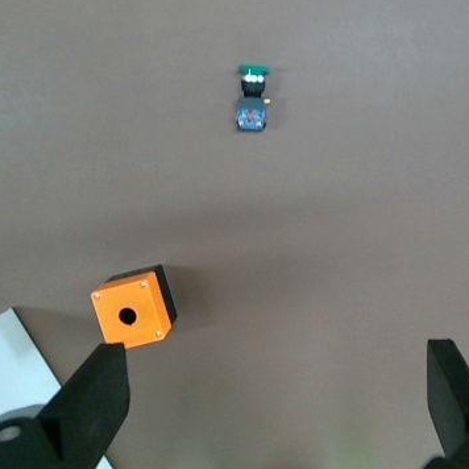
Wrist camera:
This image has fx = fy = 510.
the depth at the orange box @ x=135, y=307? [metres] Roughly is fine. It's roughly 0.61 m from the lens.
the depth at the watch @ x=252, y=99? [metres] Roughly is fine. It's roughly 0.62 m from the lens.
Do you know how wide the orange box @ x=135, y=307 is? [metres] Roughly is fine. Approximately 0.09 m.
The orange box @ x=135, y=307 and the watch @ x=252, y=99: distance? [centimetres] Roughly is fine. approx 29 cm
